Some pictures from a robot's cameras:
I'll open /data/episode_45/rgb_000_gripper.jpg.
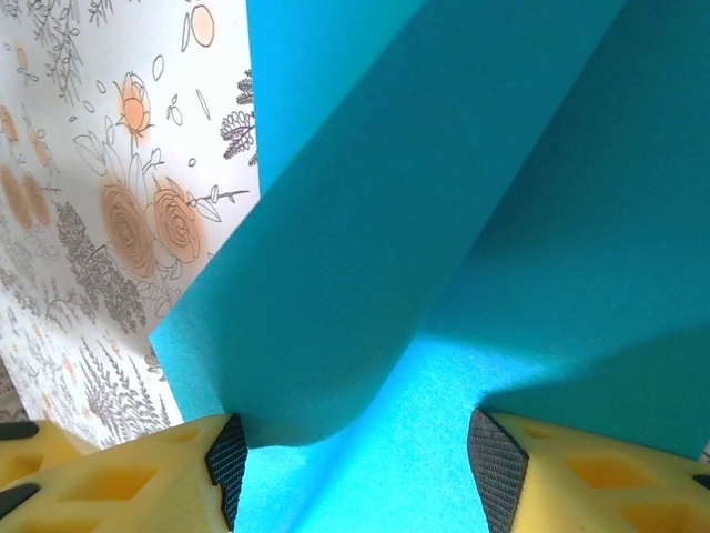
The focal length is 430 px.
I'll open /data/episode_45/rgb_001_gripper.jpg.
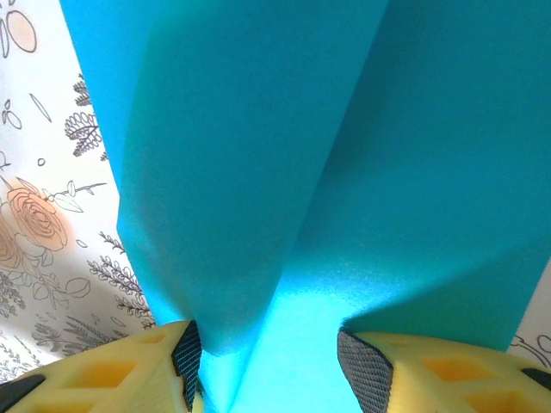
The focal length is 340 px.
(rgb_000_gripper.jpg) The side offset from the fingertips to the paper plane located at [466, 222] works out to 1.7 centimetres right.
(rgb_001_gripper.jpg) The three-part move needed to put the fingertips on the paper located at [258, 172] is 0.5 centimetres left, 4.8 centimetres up and 0.2 centimetres back.
